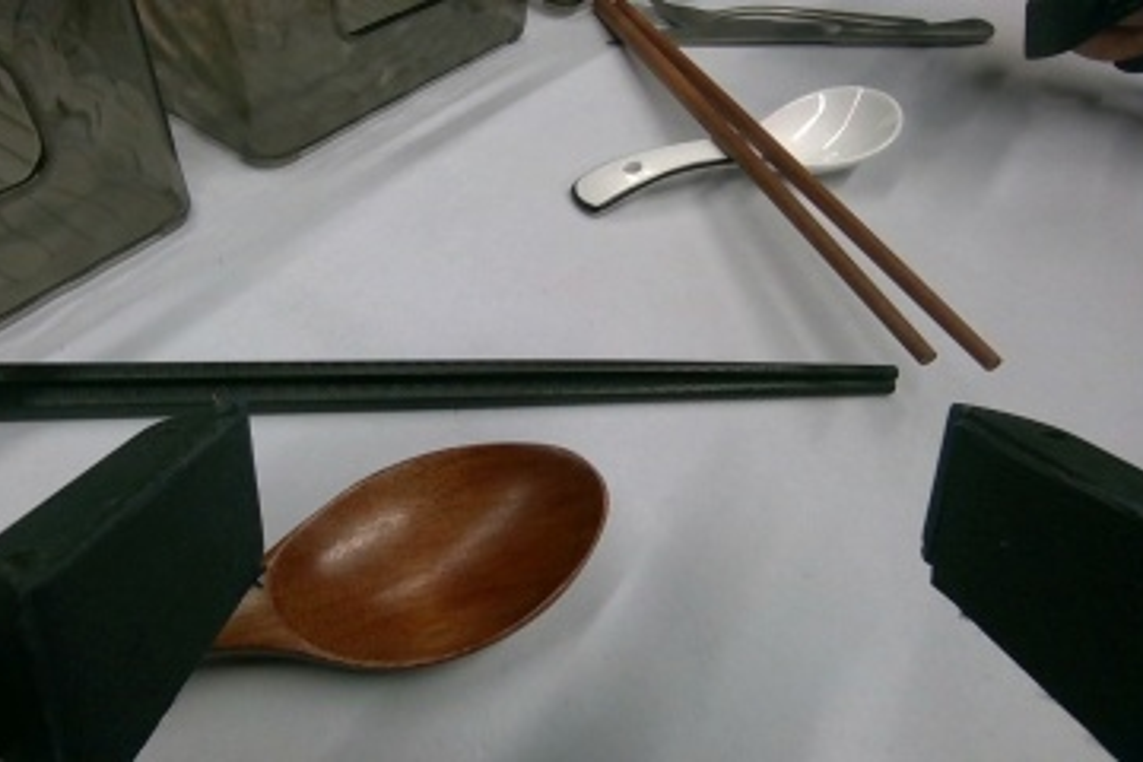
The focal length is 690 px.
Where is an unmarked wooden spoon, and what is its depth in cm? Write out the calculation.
Position in the image: (439, 554)
Endpoints: (377, 474), (438, 658)
Apparent size = sqrt((438 - 377)^2 + (658 - 474)^2) = 194 px
Physical size: about 3.7 cm
Depth = focal length * physical size / apparent size = 690 * 3.7 / 194 = 13.2 cm
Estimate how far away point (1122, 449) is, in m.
0.19
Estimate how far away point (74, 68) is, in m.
0.15
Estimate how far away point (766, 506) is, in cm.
16.5
